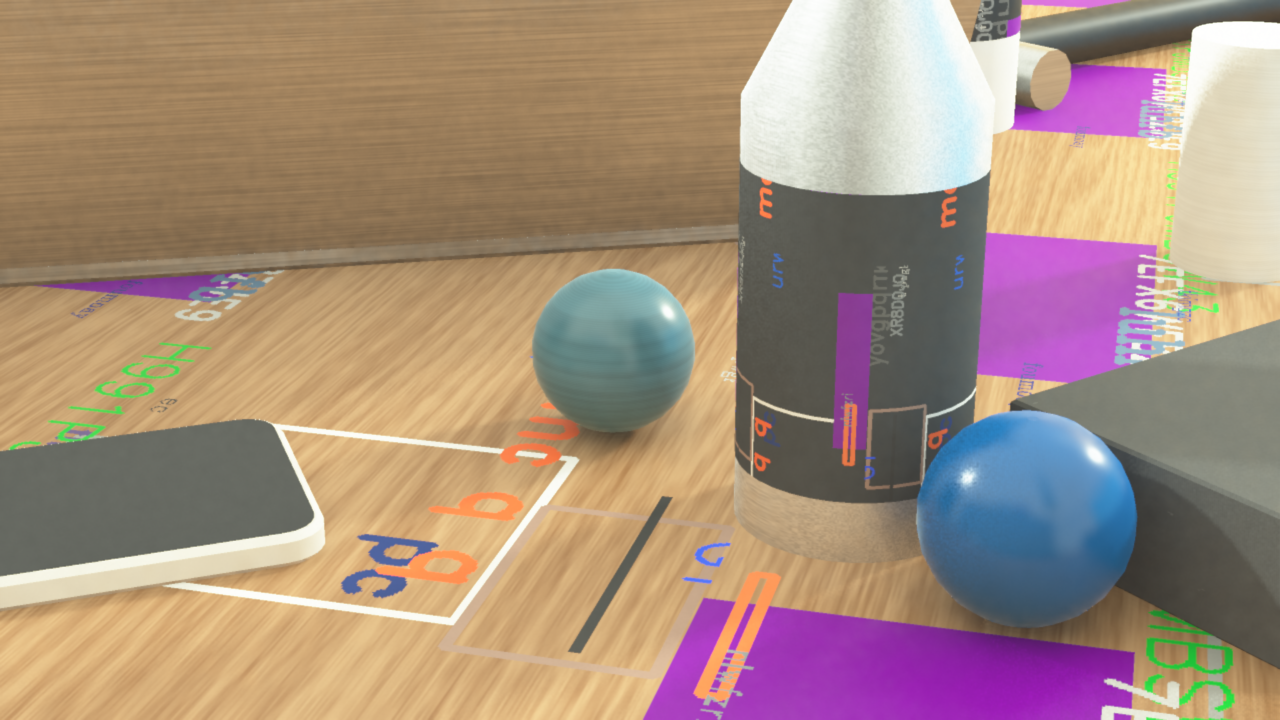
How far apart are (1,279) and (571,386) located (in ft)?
0.75

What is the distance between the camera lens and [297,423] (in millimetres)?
509

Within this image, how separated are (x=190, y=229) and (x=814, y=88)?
277 millimetres

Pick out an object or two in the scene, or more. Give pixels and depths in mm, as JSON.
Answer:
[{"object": "laptop", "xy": [366, 131], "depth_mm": 594}]

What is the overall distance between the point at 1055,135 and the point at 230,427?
430 millimetres

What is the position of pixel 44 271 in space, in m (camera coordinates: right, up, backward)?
(-0.192, 0.028, -0.613)

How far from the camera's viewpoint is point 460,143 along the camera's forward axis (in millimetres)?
605

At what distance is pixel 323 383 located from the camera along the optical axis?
53.6 cm

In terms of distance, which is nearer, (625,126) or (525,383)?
(525,383)

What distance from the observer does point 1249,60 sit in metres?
0.59

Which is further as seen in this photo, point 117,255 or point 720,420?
point 117,255

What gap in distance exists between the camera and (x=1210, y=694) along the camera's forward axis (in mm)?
380

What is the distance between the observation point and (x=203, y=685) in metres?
0.38

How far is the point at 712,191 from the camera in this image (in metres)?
0.64

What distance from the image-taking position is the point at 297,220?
0.62 metres

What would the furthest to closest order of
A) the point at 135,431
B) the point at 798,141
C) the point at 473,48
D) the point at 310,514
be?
1. the point at 473,48
2. the point at 135,431
3. the point at 310,514
4. the point at 798,141

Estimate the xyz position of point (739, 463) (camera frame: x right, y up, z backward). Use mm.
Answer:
(23, -24, -447)

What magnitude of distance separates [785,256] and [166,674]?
15.7 cm
